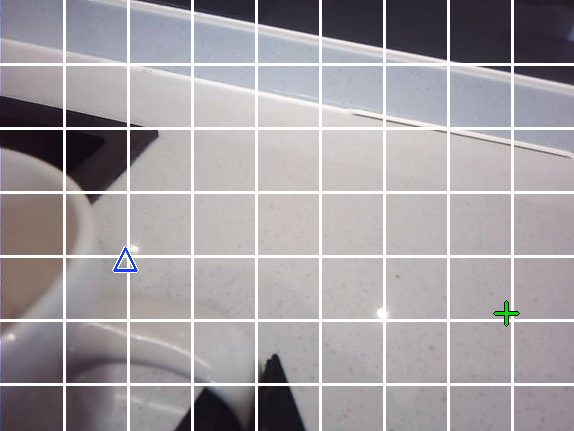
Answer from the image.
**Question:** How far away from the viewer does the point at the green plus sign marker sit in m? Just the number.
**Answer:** 0.204

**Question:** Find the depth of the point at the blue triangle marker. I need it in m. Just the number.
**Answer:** 0.200

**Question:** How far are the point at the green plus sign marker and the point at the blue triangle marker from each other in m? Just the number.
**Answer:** 0.190

